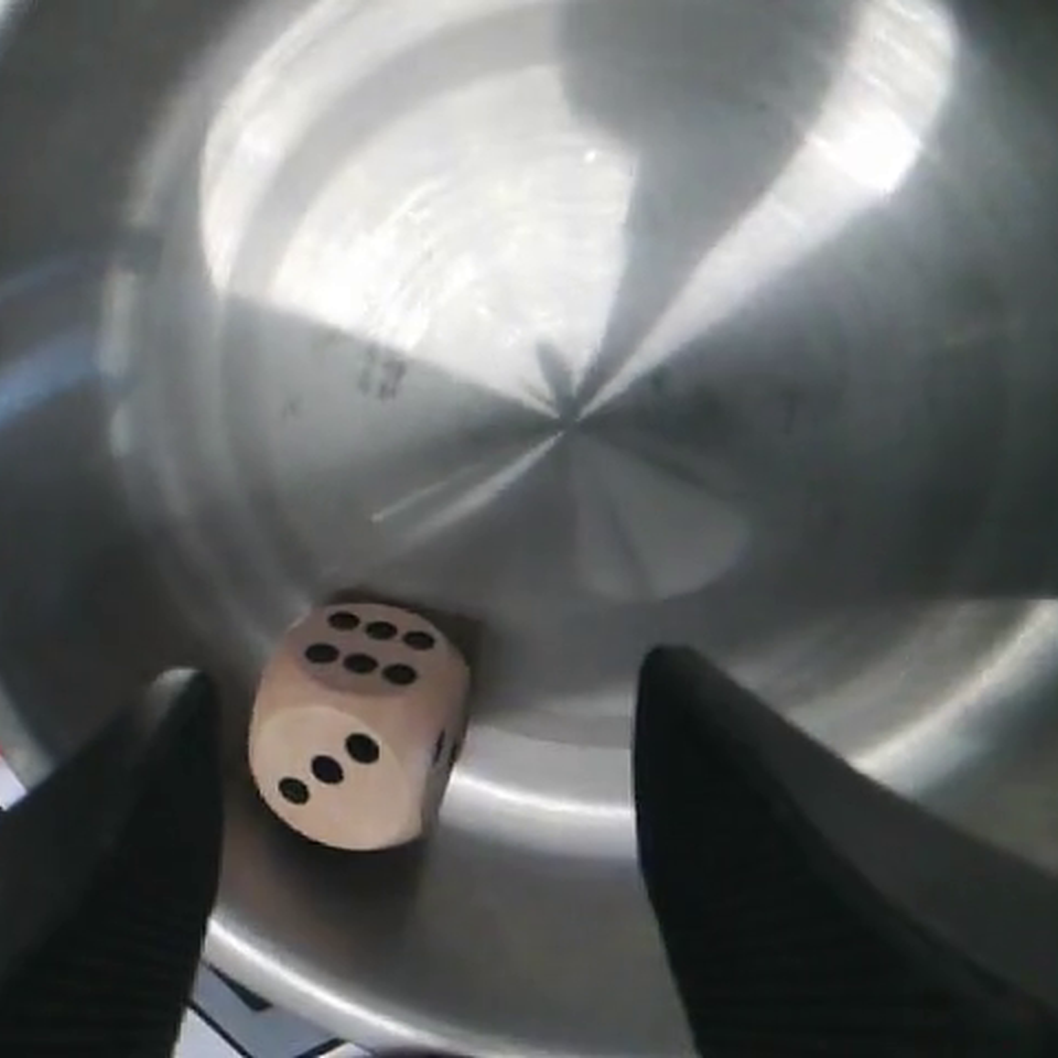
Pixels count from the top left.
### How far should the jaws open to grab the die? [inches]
1.3 in

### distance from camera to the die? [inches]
6.4 in

